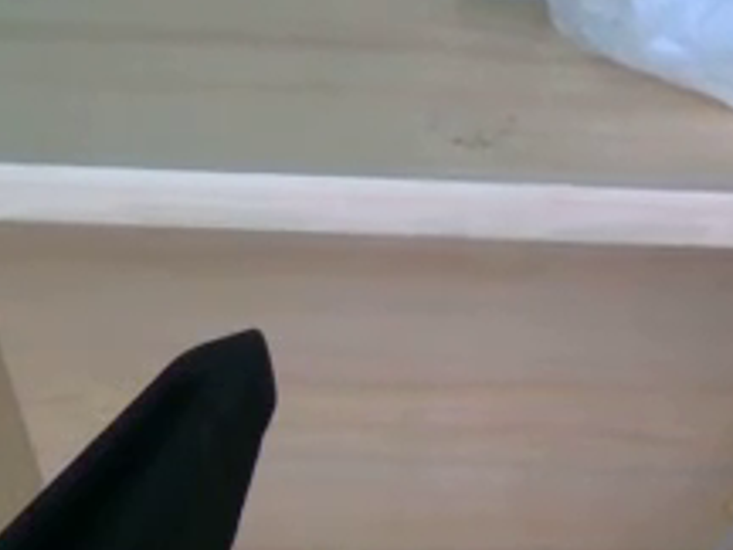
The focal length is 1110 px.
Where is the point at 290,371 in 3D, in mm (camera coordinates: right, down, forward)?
(-57, 79, 927)

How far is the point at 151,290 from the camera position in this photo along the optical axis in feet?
2.953

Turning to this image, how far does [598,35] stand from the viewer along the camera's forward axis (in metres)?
0.384

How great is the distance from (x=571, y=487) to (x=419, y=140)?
0.648 meters

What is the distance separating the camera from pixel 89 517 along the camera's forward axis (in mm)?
102

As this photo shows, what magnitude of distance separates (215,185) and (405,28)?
0.456 feet

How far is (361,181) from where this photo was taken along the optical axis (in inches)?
13.09

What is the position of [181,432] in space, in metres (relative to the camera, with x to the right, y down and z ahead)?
(-0.017, 0.015, 0.113)

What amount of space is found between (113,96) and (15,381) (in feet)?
2.054

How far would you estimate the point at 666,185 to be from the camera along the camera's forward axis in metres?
0.325

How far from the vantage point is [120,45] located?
43.4 cm

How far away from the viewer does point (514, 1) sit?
0.471m

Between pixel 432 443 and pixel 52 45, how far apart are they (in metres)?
0.573

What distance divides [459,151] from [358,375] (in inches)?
22.76

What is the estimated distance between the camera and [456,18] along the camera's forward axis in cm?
45.6

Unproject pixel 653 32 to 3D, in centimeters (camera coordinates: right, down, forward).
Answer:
(7.8, -6.7, 30.7)

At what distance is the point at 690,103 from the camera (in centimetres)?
37.6

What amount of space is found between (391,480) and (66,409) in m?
0.266
